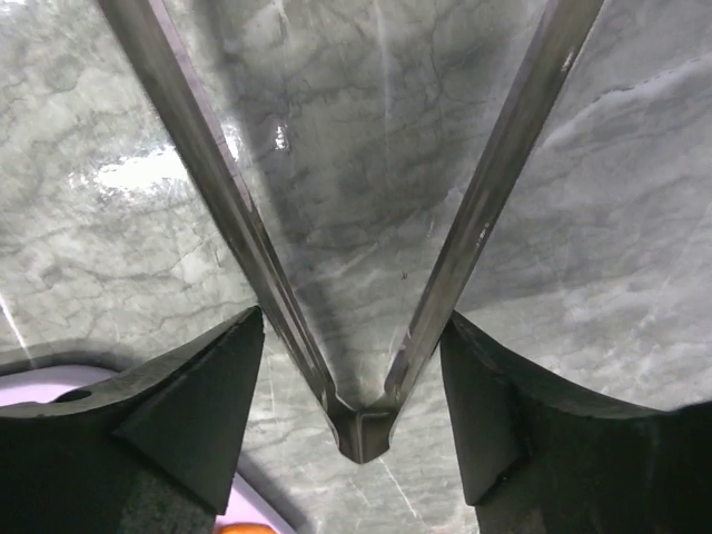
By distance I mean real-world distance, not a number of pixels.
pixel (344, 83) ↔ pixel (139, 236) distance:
7.9 cm
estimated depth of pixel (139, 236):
13.4 cm
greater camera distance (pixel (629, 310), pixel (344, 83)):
Pixel (629, 310)
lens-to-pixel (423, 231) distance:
13.2 cm
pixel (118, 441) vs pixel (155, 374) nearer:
Pixel (118, 441)
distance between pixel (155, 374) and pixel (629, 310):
15.1 cm
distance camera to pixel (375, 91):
10.6 cm
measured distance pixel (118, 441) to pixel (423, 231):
9.4 cm
